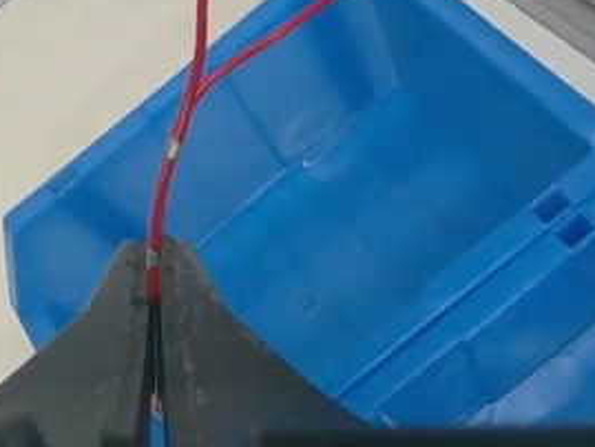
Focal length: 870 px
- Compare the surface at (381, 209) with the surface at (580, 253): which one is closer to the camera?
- The surface at (580, 253)
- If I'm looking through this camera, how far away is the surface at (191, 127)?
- 383 millimeters
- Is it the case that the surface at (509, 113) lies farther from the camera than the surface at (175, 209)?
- No
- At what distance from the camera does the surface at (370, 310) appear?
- 424 millimeters
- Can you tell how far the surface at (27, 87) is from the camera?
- 531 millimeters
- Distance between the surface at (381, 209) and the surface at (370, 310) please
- 51 millimeters
